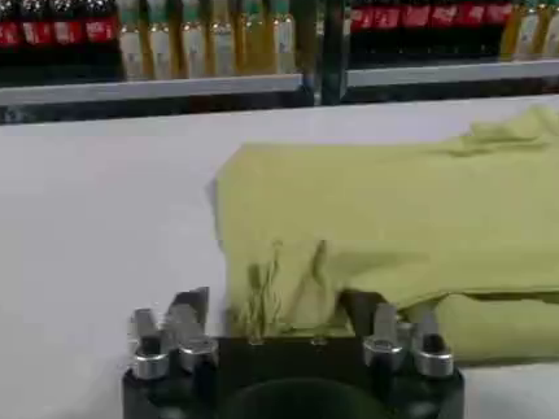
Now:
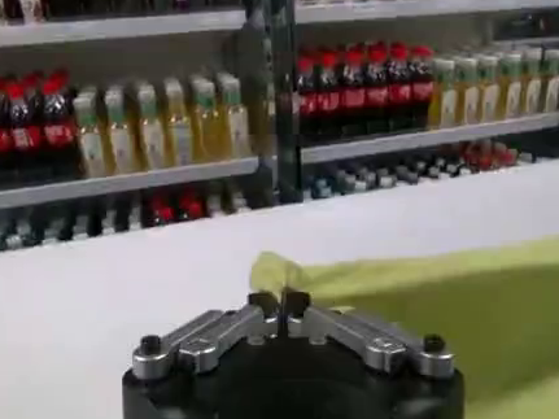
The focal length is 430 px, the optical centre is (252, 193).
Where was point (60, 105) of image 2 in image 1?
[102, 2]
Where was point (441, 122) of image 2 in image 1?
[516, 52]
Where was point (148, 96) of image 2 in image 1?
out of view
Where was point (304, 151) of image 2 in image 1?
[351, 72]
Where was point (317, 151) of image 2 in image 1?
[366, 73]
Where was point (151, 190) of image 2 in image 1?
[189, 99]
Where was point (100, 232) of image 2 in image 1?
hidden
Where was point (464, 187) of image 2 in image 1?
[522, 106]
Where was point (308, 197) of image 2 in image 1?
hidden
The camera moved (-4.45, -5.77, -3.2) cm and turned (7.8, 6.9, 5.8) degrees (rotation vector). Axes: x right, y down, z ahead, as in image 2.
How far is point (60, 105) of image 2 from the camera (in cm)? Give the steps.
Same point in image 1: (102, 2)
Lens distortion: small
With the camera's turn undone = (102, 2) rotated by (-7.8, -6.9, -5.8) degrees = (34, 79)
Disparity in x = 34 − 60 = -26 px
Pixels from centre = 34 − 252 = -218 px
Depth = (focal length × move right − pixels from centre × move ahead) / disparity = (430 × (-4.45) − (-218) × (-3.2)) / (-26) = (-1913.5 − 697.6) / (-26) = -2611.1 / (-26) = 100.4 cm
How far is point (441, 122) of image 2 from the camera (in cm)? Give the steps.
Same point in image 1: (516, 52)
Lens distortion: small
With the camera's turn undone = (516, 52) rotated by (-7.8, -6.9, -5.8) degrees = (430, 100)
Disparity in y = 100 − 122 = -22 px
Pixels from centre = 100 − 193 = -93 px
Depth = (focal length × move down − pixels from centre × move ahead) / disparity = (430 × (-5.77) − (-93) × (-3.2)) / (-22) = (-2481.1 − 297.6) / (-22) = -2778.7 / (-22) = 126.3 cm
